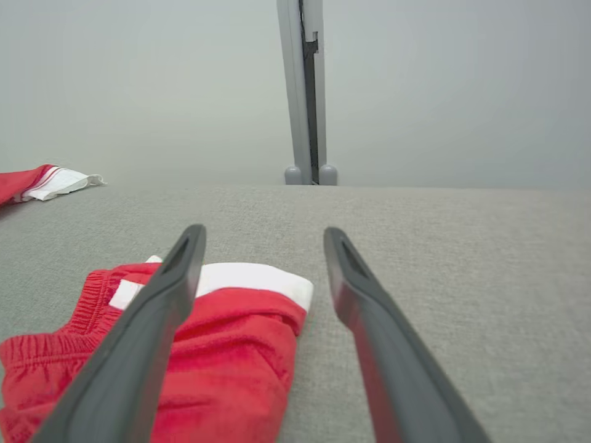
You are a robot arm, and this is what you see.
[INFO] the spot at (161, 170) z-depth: 75.5 centimeters.
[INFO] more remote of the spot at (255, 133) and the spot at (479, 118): The spot at (255, 133).
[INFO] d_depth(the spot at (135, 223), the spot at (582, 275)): 10.8 centimeters.
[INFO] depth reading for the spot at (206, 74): 59.0 centimeters.
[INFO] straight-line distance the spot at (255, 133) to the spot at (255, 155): 5.1 centimeters.
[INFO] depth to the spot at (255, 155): 68.4 centimeters.
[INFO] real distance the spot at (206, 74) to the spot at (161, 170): 28.6 centimeters.
